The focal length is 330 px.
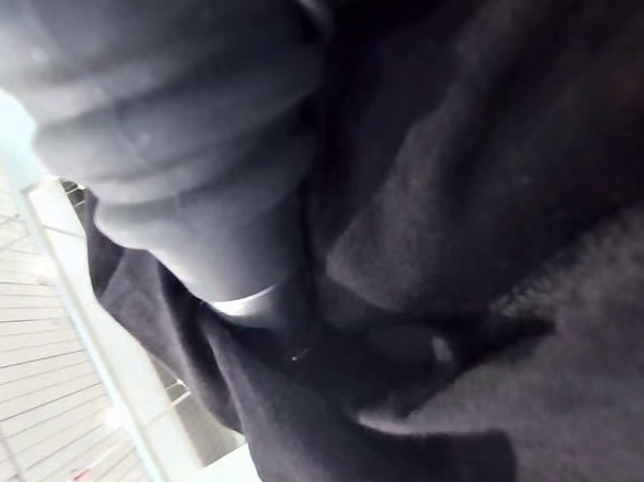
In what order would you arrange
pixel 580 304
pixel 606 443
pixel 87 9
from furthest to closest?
pixel 580 304
pixel 606 443
pixel 87 9

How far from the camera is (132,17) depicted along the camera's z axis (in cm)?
5.4

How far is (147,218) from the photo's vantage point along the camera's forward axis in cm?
7.4

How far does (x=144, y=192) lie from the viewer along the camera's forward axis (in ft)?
0.236

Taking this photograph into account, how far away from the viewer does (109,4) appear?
0.053 metres

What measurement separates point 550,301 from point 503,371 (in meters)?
0.030

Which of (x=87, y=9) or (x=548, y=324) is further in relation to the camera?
(x=548, y=324)

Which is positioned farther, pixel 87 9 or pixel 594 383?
pixel 594 383

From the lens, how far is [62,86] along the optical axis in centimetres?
6.0

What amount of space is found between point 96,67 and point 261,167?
0.112 feet

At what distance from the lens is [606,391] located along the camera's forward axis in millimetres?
74

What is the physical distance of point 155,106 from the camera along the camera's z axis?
2.45 inches

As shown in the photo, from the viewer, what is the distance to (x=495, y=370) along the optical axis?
8.2 cm

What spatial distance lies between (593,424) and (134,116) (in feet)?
0.380

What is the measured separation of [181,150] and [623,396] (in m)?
0.105

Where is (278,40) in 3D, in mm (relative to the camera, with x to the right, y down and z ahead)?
(-9, -41, 69)

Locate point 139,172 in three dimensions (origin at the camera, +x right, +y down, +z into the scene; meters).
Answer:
(-0.038, -0.014, 0.068)

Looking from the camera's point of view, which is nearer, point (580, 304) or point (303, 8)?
point (303, 8)

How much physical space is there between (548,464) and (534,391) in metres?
0.018

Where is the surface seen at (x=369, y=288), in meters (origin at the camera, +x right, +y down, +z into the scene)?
(0.012, 0.012, 0.083)

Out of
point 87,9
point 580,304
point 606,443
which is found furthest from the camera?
point 580,304

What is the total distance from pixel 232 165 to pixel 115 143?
0.075 ft

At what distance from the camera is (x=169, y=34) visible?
0.188 feet
